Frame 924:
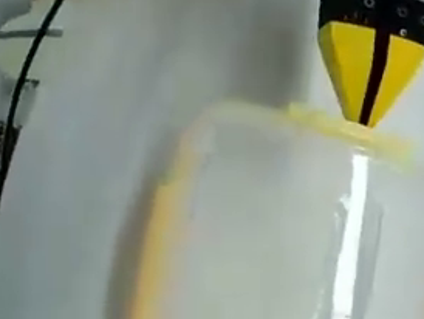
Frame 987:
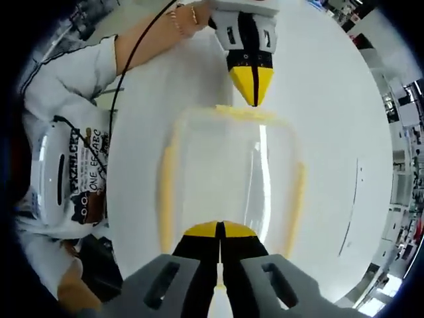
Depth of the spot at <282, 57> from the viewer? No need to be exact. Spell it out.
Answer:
Twenty-five centimetres
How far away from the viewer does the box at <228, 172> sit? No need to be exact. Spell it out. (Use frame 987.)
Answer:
Twenty-two centimetres
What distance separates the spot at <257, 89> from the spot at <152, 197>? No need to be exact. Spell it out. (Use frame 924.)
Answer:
Ten centimetres
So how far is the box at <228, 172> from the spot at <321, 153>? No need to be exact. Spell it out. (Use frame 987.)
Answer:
Twenty-one centimetres
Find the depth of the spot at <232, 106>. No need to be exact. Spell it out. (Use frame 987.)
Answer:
Twenty-three centimetres
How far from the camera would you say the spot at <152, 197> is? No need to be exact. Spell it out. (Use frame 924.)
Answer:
Twenty-one centimetres
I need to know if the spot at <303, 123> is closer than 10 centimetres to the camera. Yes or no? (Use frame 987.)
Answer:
No
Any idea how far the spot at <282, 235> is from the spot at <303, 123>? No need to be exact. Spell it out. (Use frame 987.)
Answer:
Twenty-two centimetres
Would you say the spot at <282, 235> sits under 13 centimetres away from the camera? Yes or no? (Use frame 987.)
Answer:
No
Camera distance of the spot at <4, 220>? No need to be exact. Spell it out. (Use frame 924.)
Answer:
Twenty-one centimetres
